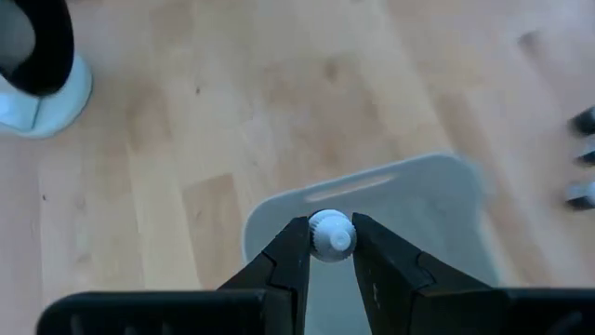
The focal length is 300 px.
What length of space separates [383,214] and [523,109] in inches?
5.69

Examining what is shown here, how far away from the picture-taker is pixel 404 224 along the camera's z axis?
0.226 meters

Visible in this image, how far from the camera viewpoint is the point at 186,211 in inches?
10.27

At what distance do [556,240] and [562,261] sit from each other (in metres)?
0.015

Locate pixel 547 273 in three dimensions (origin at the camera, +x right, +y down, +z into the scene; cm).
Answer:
(17.4, 7.2, 21.0)

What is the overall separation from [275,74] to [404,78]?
0.384 ft

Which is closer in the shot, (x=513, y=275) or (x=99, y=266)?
(x=513, y=275)

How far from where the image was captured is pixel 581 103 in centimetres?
23.7

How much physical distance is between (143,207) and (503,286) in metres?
0.294

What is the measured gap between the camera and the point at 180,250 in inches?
9.94

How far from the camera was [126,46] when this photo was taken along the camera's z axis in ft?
1.045

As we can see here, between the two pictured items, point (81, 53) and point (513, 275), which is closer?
point (513, 275)

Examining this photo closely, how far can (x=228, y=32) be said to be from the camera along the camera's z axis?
305 millimetres

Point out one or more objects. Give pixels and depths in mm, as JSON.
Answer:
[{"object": "tray", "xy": [437, 201], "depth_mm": 227}, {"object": "held bottle", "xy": [331, 234], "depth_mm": 93}]

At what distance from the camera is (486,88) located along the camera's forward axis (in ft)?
0.823

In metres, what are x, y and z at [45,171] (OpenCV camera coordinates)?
(-0.250, 0.001, 0.293)

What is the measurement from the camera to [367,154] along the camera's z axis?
9.91 inches

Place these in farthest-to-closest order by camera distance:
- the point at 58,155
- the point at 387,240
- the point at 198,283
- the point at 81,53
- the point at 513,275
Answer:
the point at 81,53
the point at 58,155
the point at 198,283
the point at 513,275
the point at 387,240
